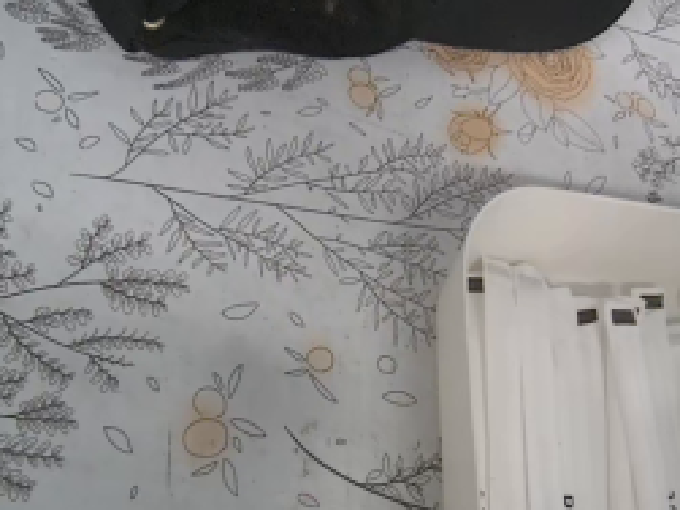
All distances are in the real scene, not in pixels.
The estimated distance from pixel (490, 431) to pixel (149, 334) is 10.9 cm.
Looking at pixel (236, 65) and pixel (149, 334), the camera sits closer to pixel (149, 334).
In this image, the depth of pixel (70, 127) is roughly 19.0 cm.
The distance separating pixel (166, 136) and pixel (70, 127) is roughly 2.9 cm.
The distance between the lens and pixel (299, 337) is 18.2 cm.
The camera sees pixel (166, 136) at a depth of 19.7 cm.
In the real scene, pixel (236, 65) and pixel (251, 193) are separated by 4.6 cm, point to point.
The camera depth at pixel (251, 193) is 19.6 cm.
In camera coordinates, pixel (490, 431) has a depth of 17.6 cm.
